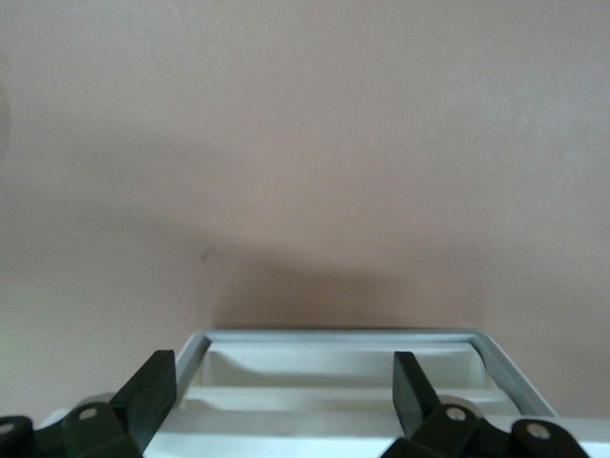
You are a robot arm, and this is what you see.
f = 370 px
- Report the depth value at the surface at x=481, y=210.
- 32.6 centimetres
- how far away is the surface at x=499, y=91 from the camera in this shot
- 29.9 centimetres
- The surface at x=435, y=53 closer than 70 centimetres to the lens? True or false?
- true
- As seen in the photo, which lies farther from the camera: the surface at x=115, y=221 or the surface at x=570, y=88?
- the surface at x=115, y=221
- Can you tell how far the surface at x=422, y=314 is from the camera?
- 35.7 centimetres
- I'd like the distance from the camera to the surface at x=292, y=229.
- 34.1 centimetres
